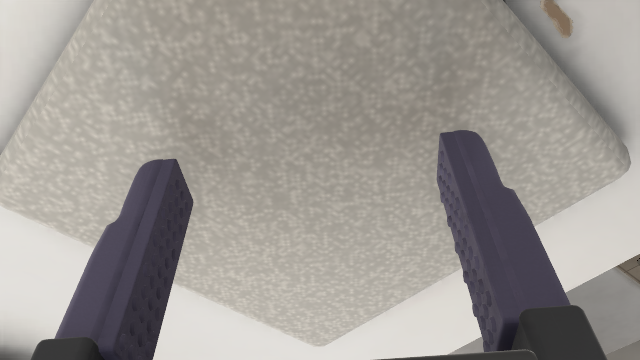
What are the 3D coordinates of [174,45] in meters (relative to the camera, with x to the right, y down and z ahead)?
(-0.038, -0.035, 0.125)

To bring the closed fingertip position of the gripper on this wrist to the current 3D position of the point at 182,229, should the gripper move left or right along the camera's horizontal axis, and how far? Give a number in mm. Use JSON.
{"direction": "left", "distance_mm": 33}

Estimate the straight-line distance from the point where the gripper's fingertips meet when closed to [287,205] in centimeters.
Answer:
3.7

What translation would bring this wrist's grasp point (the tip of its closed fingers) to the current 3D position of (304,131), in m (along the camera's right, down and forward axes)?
(-0.002, -0.011, 0.013)

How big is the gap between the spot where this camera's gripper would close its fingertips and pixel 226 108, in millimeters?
31

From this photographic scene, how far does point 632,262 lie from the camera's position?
1.468 metres

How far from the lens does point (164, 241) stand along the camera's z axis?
11.4cm

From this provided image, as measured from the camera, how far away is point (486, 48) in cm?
12.6

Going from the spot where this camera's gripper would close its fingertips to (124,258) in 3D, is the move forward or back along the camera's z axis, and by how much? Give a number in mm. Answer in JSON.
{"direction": "back", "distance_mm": 29}

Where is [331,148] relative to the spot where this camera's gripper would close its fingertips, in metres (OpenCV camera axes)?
(0.006, -0.007, 0.018)

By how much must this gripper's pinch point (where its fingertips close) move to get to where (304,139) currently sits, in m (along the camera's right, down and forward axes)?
(-0.002, -0.009, 0.015)

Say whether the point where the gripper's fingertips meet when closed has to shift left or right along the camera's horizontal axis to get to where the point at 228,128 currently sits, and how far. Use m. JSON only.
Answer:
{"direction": "left", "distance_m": 0.024}

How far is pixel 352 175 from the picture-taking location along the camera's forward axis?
0.156m

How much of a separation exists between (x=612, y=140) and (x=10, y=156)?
0.190 meters

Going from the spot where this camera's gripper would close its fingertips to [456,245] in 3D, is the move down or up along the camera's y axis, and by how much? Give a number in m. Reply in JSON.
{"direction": "down", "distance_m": 0.018}

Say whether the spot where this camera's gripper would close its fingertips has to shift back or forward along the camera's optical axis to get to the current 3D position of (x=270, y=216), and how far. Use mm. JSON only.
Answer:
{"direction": "forward", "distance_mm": 38}

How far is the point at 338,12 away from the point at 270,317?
14.0 cm

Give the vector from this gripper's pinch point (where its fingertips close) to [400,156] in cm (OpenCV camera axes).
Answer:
(2.8, -0.4, 2.0)

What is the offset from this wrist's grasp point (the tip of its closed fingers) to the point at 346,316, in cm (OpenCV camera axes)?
(1.5, 6.4, 8.1)

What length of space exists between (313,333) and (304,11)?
0.152m
